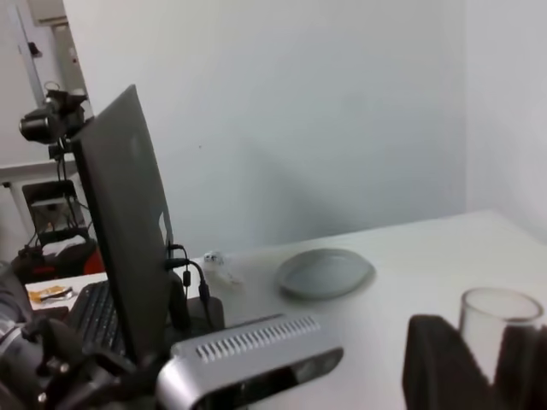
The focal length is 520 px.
(1) Point (115, 128) is how far from the camera? I need it in m. A rough figure will do. Reply in plain English.
Solution: That's 0.7 metres.
(2) For the log: distance between point (256, 108) and point (49, 276)? I need it in m. A rough figure will do. Reply in plain English.
Solution: They're about 1.1 metres apart.
(3) Could you tell me how far apart point (435, 75) and point (115, 128) really are? I need it in m. A rough figure will do. Reply in plain English.
Solution: Just about 0.8 metres.
